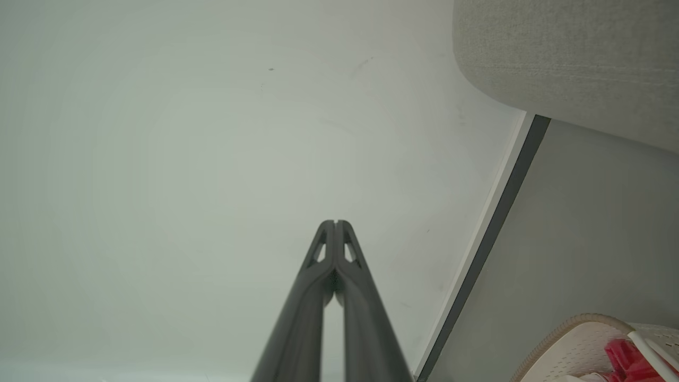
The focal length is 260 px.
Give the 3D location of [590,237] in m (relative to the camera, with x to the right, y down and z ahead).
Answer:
(0.463, 0.050, 0.460)

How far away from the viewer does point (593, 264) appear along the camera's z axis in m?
0.448

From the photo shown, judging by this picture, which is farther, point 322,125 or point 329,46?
point 322,125

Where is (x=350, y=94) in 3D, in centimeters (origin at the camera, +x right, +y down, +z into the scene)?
(2.2, -22.7, 50.2)

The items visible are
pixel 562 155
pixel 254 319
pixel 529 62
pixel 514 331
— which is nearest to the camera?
pixel 529 62

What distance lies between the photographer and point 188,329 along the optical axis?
0.788 metres

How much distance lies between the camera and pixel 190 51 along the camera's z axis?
0.455 meters

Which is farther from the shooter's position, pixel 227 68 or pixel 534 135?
pixel 534 135

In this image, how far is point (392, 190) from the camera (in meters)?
0.603

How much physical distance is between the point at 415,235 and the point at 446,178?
6.42 inches

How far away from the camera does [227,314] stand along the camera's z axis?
0.765m

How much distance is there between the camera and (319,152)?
55.2 centimetres

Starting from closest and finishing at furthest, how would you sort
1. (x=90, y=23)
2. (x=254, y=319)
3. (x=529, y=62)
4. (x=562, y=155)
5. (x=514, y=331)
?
1. (x=529, y=62)
2. (x=90, y=23)
3. (x=562, y=155)
4. (x=514, y=331)
5. (x=254, y=319)

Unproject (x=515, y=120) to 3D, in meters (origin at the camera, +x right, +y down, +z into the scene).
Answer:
(0.376, -0.193, 0.544)

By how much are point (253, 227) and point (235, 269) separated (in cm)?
14.8

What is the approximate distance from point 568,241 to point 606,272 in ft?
0.294

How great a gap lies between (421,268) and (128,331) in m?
0.913

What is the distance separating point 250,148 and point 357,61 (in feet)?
0.891

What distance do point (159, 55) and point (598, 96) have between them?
2.012 feet

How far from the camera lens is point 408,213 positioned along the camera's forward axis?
0.633 m

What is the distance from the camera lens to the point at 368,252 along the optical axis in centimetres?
68.0

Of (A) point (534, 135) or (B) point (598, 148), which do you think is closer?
(B) point (598, 148)

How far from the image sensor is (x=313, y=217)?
0.625 meters
